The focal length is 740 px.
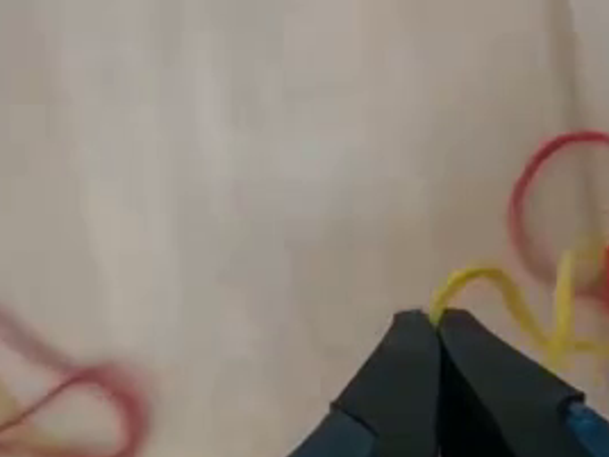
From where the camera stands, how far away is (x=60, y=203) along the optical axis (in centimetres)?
22.2

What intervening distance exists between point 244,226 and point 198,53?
1.97 inches

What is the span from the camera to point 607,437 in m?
0.066

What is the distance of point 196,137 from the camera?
0.695ft

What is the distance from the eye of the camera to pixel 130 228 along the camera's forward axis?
0.716ft

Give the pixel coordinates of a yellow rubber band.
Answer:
(505, 287)

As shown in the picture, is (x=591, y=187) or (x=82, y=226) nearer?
(x=591, y=187)

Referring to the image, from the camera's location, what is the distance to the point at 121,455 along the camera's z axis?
0.741ft

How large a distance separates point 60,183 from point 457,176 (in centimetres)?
11.5

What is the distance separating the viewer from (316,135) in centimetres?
20.5

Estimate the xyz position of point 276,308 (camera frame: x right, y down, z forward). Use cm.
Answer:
(-0.8, 2.3, 21.2)

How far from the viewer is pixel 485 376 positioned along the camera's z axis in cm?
8.1

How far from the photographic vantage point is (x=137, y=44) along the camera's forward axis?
213 mm

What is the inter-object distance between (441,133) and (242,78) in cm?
5.8

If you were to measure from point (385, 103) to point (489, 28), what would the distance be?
3.4cm

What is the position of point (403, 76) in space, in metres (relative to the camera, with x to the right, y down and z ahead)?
(0.027, -0.041, 0.198)

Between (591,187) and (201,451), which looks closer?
(591,187)
